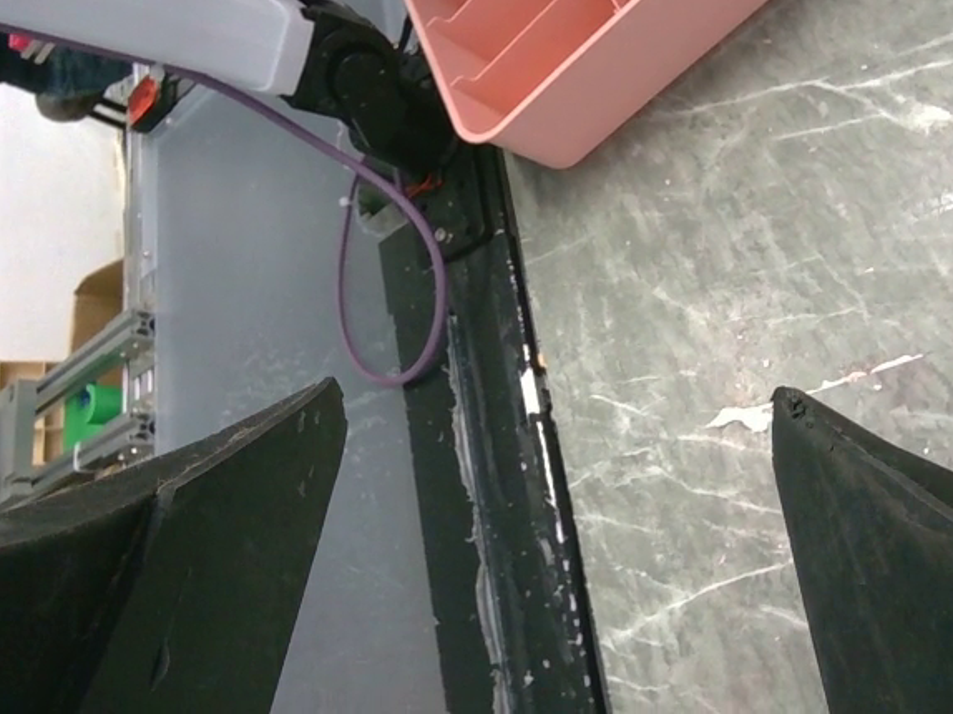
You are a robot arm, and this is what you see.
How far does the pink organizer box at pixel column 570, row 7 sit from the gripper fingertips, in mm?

354 mm

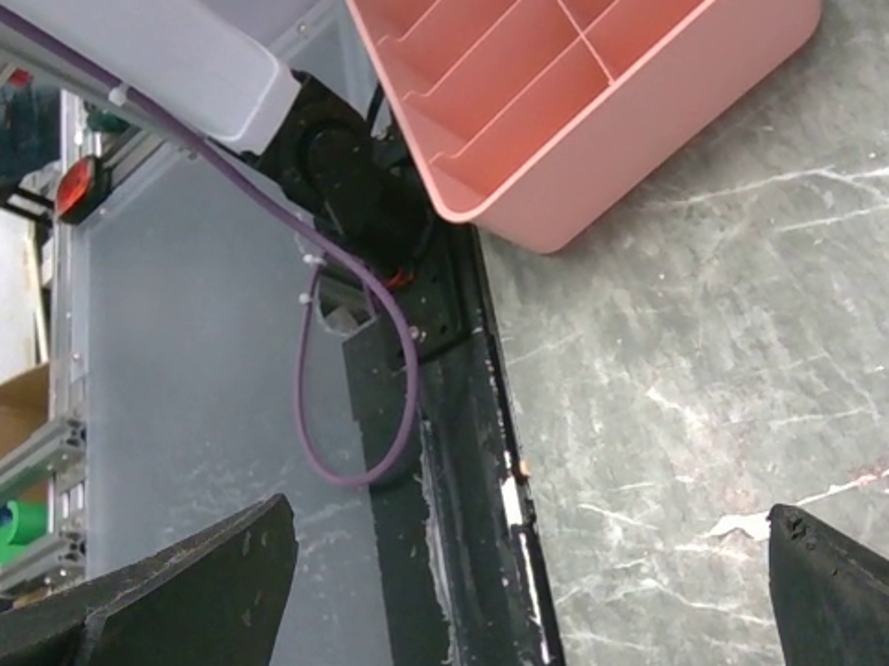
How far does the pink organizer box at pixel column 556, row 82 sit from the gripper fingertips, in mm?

374 mm

